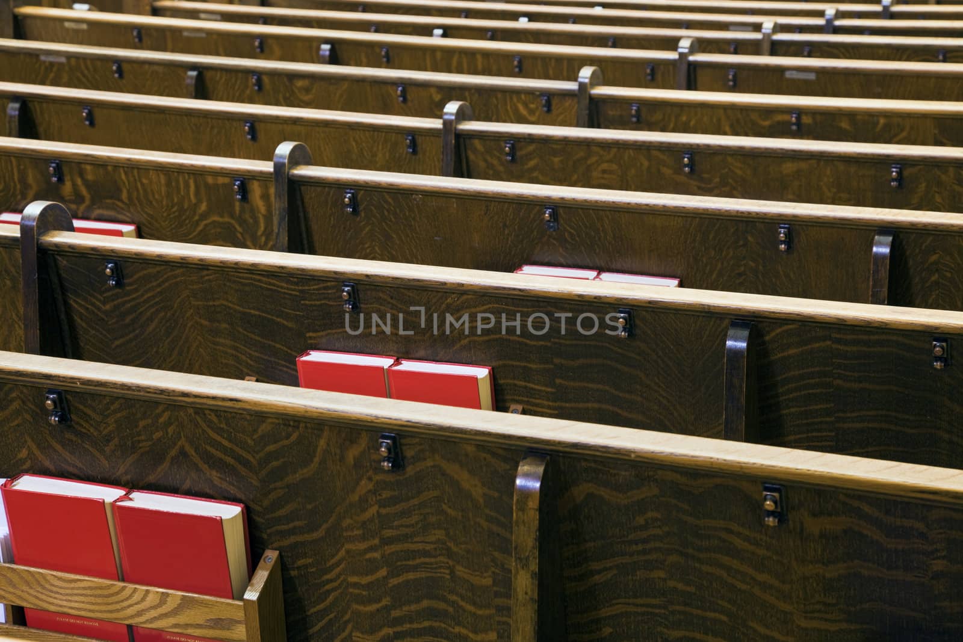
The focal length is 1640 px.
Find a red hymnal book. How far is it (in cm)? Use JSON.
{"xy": [443, 384], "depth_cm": 262.3}
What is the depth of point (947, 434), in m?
2.46
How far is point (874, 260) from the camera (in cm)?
273.9
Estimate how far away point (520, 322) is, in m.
2.60
